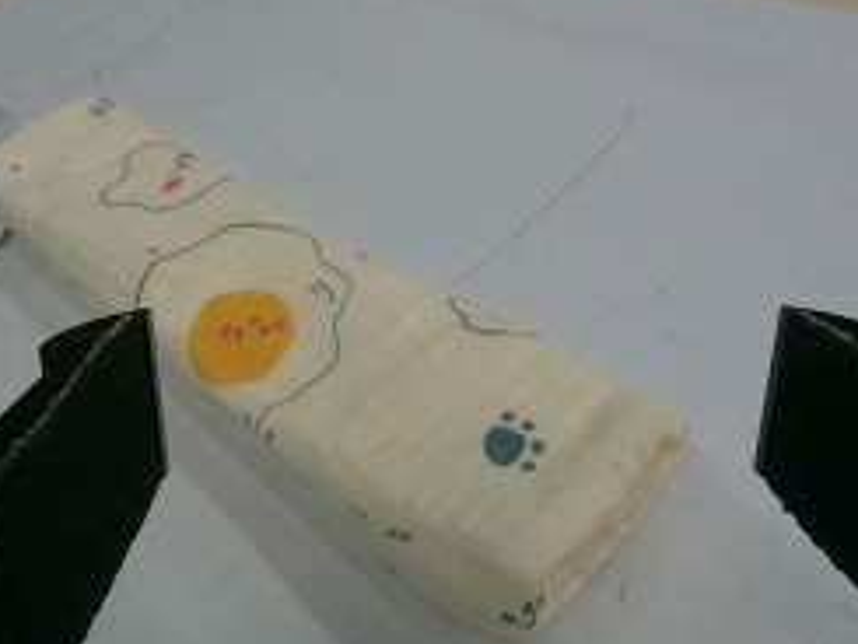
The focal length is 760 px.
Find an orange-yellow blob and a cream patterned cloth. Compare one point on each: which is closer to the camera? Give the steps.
Orange-yellow blob: pixel (239, 334), depth ≈ 22.4 cm
Cream patterned cloth: pixel (481, 453), depth ≈ 17.8 cm
Depths: 17.8 < 22.4
Closer to the camera: cream patterned cloth
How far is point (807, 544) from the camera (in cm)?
17.8
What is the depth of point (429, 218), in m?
0.284
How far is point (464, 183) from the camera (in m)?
0.294
